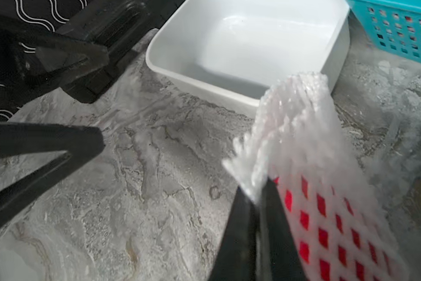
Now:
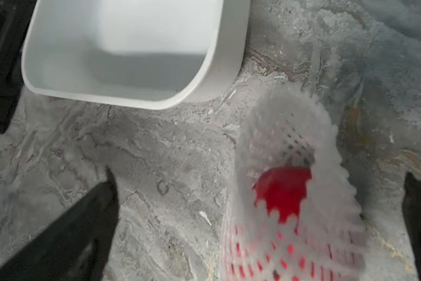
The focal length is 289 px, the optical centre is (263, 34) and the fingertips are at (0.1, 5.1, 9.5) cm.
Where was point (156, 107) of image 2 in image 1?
[243, 104]
